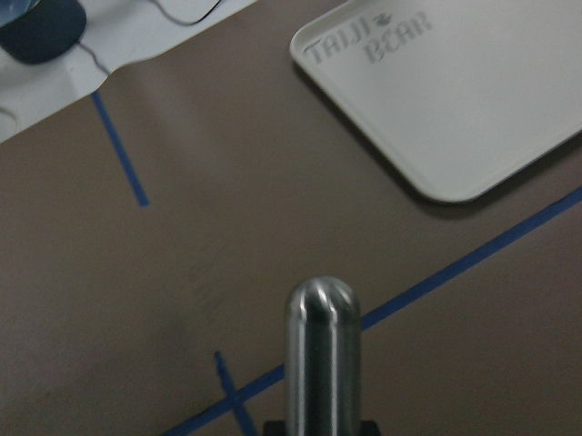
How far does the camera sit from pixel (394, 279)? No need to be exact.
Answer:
From the lens, pixel (394, 279) is about 33 cm away.
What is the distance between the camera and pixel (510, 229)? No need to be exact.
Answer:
Pixel (510, 229) has a depth from the camera of 33 cm.
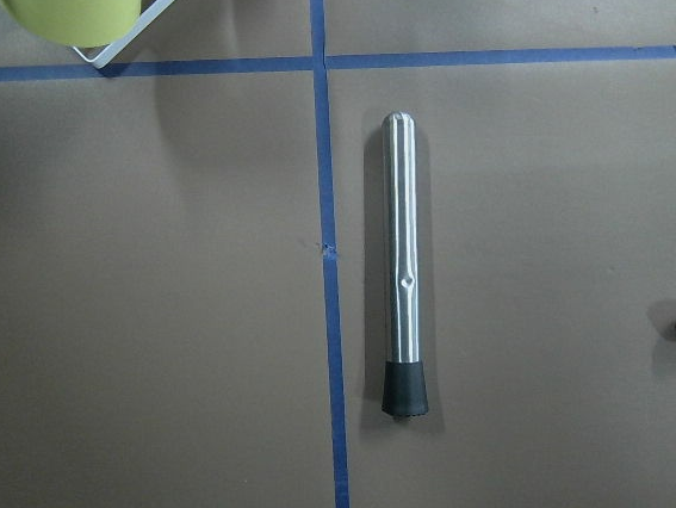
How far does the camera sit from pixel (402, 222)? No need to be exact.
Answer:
From the lens, pixel (402, 222) is about 38 cm away.
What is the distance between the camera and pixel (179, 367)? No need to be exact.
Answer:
Pixel (179, 367) has a depth from the camera of 39 cm.
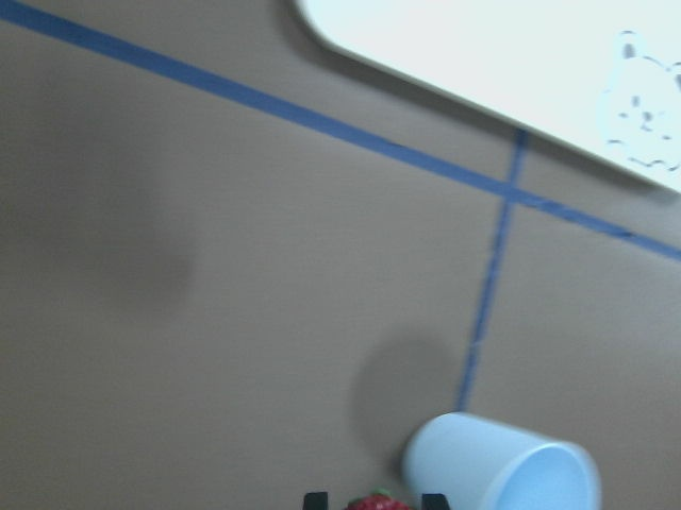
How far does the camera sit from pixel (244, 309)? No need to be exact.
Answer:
From the lens, pixel (244, 309) is about 26 cm away.
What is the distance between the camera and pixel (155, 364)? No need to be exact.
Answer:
Pixel (155, 364) has a depth from the camera of 24 cm.
